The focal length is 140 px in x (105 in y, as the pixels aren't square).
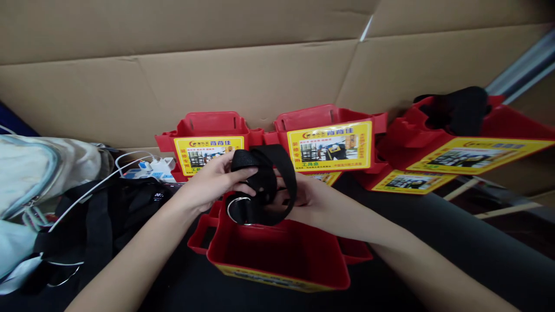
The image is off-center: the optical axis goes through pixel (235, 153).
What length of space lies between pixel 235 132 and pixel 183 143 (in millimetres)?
147

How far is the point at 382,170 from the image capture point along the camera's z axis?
0.34 meters

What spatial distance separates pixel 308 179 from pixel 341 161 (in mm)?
145

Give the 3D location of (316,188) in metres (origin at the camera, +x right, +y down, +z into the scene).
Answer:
(0.082, 0.047, 0.140)

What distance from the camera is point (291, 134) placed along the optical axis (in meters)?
0.25

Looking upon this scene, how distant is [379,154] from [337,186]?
6.84 inches

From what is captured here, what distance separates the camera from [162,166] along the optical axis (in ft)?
1.33

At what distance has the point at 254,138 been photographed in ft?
0.94

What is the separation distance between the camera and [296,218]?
5.39 inches

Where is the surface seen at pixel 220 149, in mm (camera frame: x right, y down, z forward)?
(-29, -10, 262)

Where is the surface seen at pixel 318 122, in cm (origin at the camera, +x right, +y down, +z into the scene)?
(19.4, -9.4, 32.4)

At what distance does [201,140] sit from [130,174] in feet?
1.23

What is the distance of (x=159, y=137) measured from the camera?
255mm

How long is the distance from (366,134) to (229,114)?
0.864 ft

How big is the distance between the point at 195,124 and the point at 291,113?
235mm

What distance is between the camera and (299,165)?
0.27 metres

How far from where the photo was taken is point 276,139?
273 mm

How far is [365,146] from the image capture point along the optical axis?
230 millimetres
